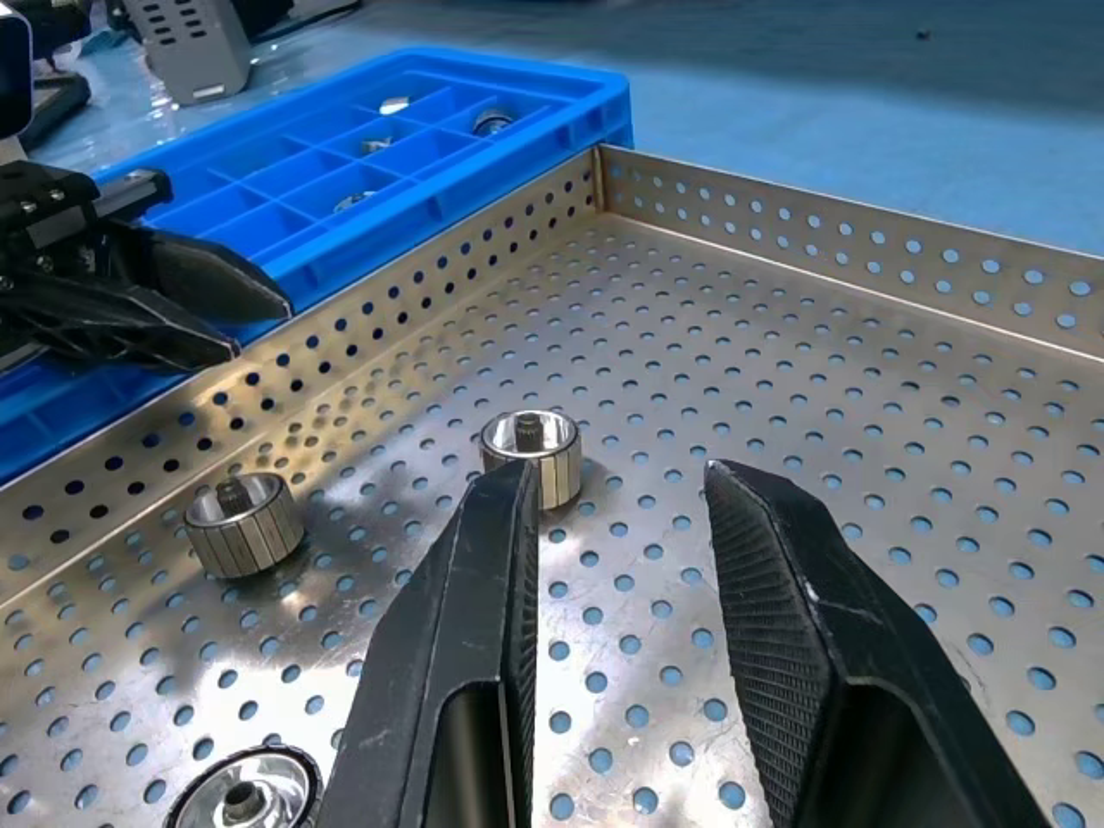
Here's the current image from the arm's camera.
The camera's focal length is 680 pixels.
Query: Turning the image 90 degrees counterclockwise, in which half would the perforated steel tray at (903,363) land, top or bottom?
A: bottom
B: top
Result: B
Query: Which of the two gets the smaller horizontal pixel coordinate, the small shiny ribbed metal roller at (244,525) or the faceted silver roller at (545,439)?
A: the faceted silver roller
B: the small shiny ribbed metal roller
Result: B
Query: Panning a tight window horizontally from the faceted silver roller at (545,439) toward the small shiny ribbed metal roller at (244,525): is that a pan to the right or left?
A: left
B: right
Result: A
